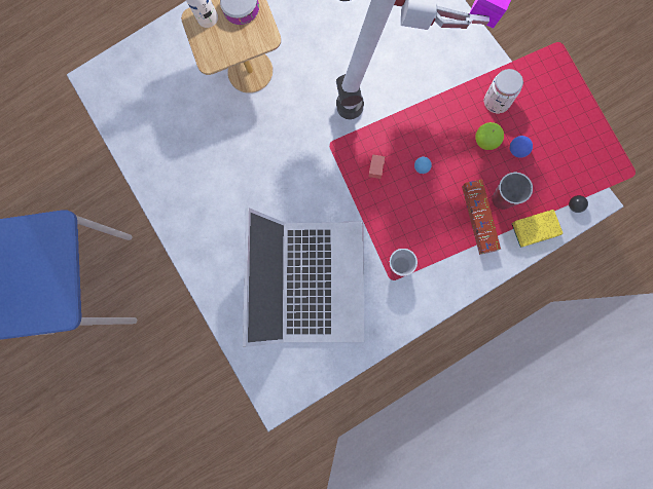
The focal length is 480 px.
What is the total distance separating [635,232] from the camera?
2038 millimetres

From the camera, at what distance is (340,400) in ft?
6.653

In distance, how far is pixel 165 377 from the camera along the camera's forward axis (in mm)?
2100

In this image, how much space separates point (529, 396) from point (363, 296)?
1.482ft

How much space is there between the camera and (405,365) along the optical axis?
6.656 feet

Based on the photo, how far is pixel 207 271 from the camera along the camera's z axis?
4.086 ft

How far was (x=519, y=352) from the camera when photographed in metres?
1.551

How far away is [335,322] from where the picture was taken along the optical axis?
1.189m

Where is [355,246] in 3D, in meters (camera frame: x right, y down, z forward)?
(0.073, 0.004, 1.213)

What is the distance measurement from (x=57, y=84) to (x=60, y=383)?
1.422 metres

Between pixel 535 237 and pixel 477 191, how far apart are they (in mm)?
177

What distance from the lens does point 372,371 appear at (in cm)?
203.6

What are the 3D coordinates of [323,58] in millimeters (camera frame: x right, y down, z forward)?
(-8, -507, 1310)

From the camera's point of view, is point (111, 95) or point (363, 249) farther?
point (111, 95)

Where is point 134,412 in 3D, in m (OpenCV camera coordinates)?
(-0.833, 0.728, 2.087)

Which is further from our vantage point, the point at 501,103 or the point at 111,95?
the point at 111,95

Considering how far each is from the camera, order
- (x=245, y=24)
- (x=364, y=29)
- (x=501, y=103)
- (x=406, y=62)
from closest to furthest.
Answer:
1. (x=364, y=29)
2. (x=245, y=24)
3. (x=501, y=103)
4. (x=406, y=62)

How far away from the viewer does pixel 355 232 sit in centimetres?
121.9

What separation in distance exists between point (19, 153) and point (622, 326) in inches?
100.89

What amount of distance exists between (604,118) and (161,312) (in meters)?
1.818

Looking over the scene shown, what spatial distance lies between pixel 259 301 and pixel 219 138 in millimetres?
486

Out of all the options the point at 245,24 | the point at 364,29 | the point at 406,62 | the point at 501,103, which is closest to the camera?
the point at 364,29
